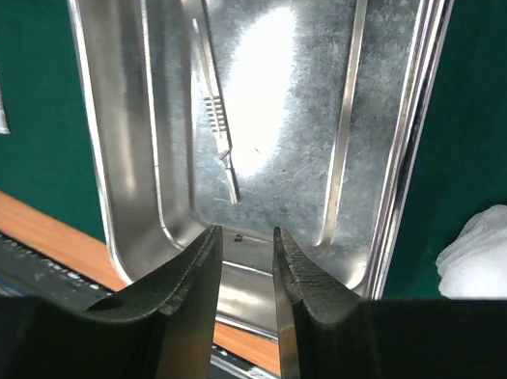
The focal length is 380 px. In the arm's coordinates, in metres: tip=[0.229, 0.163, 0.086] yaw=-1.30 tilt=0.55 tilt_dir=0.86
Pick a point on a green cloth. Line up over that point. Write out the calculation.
Green cloth: pixel (498, 143)
Where the gripper would land: (293, 173)
Gap right in the image ≈ 0.096 m
Gap up in the image ≈ 0.028 m
Image right, in the arm's axes = (cos(yaw), sin(yaw)) = (cos(-1.30), sin(-1.30)) = (0.267, -0.964)
Image up, in the arm's axes = (-sin(yaw), cos(yaw)) = (0.964, 0.267)
Move = gap right × image right + gap up × image up = 0.096 × (0.267, -0.964) + 0.028 × (0.964, 0.267) = (0.053, -0.085) m
New position = tip + move = (0.229, 0.163) + (0.053, -0.085) = (0.282, 0.078) m
Length of the move = √(0.053² + (-0.085)²) = 0.100 m
Lined up before the move (within 0.02 m)? 0.100 ≥ 0.02, so no
